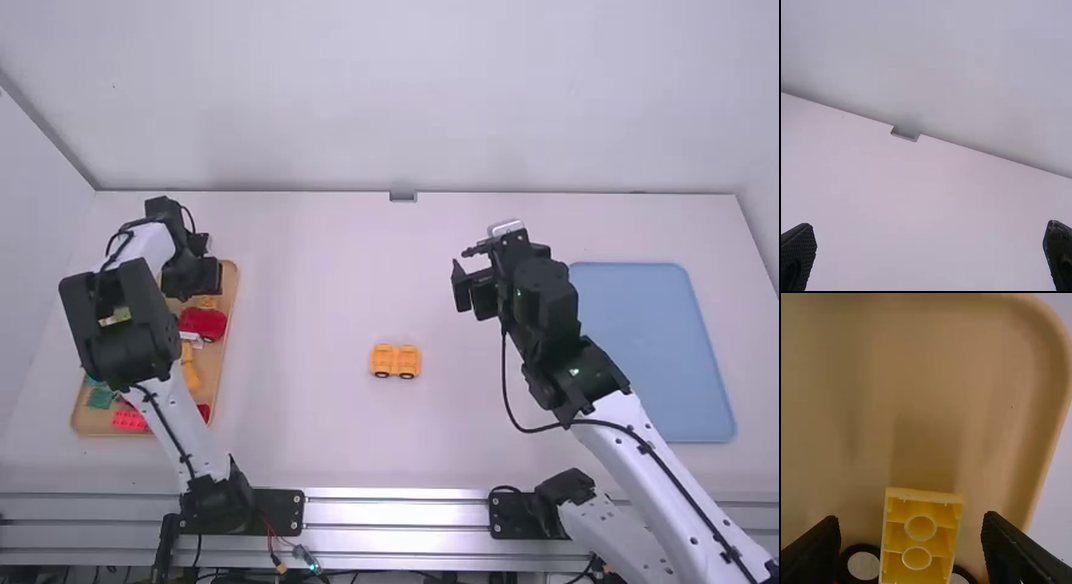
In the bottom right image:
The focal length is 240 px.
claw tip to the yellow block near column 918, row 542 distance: 0.5 in.
